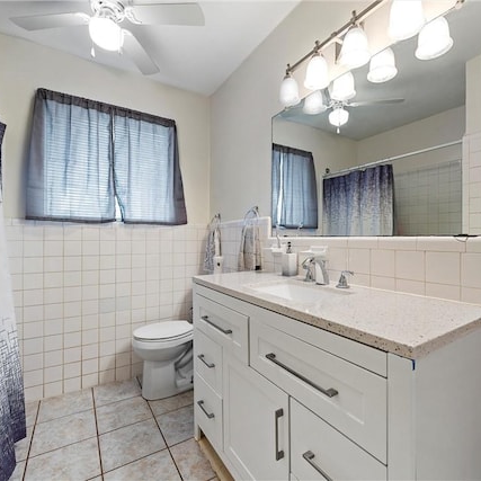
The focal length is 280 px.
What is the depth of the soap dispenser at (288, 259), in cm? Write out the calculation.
Endpoints: (289, 241), (289, 276)
Actual span ≈ 20.1 cm
Apparent span = 276 - 241 = 35 px
Depth = focal length × actual span / apparent span = 280 × 20.1 / 35 = 160.8 cm
